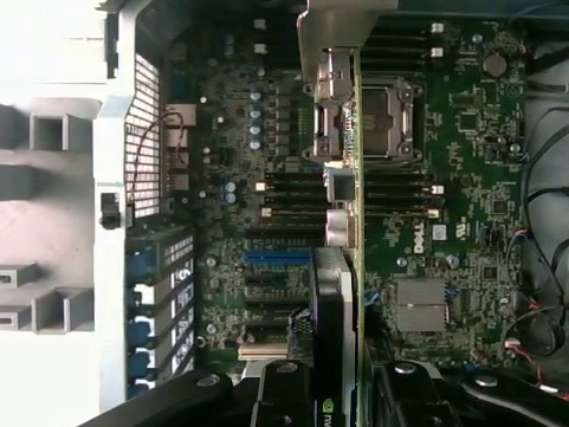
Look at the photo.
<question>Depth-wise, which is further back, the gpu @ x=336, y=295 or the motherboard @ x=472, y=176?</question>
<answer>the motherboard</answer>
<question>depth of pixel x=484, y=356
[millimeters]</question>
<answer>398 mm</answer>
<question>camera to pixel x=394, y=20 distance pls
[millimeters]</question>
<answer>384 mm</answer>
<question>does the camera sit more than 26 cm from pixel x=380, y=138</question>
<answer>yes</answer>
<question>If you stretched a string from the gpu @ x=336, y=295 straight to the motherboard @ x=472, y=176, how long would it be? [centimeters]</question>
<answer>30.4 cm</answer>
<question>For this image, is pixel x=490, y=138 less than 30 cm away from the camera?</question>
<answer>no</answer>
